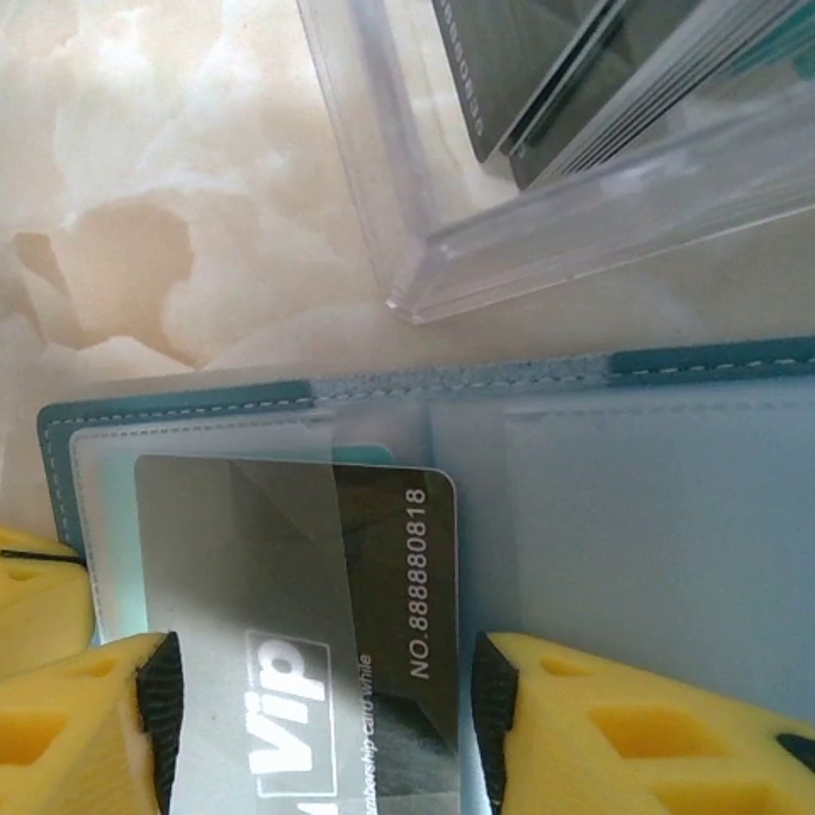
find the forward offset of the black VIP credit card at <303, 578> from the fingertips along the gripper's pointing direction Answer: Around 1.1cm to go.
